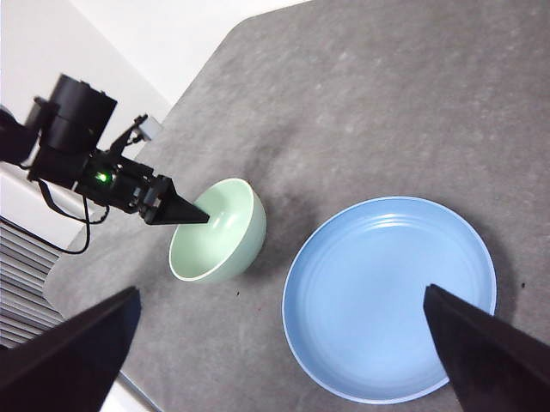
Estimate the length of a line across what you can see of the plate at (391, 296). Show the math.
Physical size ≈ 19.6 cm
Opposite edges: (324, 388), (447, 208)
Apparent size = √((447 − 324)² + (388 − 208)²) = 218 px
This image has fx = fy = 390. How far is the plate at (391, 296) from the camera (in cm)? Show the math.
Distance = focal length × physical size / apparent size = 390 × 19.6 / 218 = 35.1 cm
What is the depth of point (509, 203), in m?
0.362
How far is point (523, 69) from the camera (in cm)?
43.8
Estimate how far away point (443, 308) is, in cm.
10.8
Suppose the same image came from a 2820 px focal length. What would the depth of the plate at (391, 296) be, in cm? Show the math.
Distance = focal length × physical size / apparent size = 2820 × 19.6 / 218 = 253.5 cm
